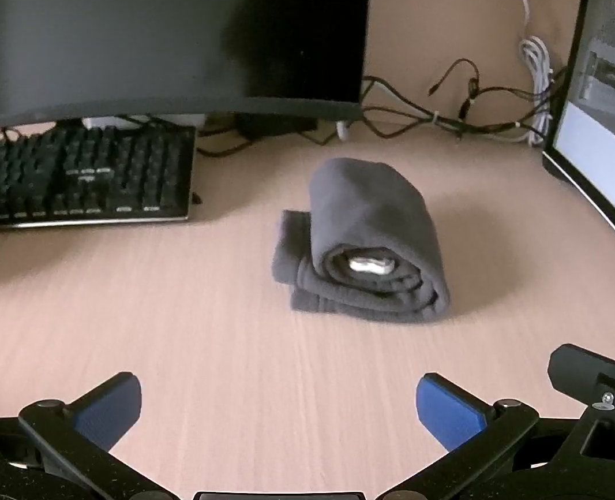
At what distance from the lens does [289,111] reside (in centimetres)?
40.8

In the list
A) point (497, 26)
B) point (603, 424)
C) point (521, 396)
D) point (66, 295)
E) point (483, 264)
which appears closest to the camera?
point (603, 424)

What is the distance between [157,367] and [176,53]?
11.43 inches

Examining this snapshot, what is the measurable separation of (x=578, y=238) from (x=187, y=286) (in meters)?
0.45

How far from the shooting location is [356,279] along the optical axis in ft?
1.02

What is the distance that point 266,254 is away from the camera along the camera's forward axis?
37.4cm

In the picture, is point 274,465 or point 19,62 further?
point 19,62

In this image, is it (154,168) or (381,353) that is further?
(154,168)

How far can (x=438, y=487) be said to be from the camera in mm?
64

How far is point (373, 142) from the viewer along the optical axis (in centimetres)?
57.7

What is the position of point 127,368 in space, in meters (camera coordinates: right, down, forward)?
(-0.121, 0.079, 0.265)

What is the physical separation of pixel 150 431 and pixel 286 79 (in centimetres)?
32.7

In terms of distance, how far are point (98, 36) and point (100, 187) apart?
156 mm

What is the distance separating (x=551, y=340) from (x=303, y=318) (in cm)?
21.2

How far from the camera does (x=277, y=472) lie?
22.1cm

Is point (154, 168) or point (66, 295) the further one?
point (154, 168)

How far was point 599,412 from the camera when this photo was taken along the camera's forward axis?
0.270 ft

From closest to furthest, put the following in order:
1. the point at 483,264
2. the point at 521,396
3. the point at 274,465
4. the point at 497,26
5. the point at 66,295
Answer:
1. the point at 274,465
2. the point at 521,396
3. the point at 66,295
4. the point at 483,264
5. the point at 497,26

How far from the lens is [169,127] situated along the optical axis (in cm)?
44.3

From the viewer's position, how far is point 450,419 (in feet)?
0.38

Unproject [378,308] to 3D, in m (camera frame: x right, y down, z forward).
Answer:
(0.052, 0.042, 0.309)

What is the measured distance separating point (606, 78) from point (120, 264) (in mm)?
672

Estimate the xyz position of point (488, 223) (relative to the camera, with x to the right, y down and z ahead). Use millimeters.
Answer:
(202, -31, 450)
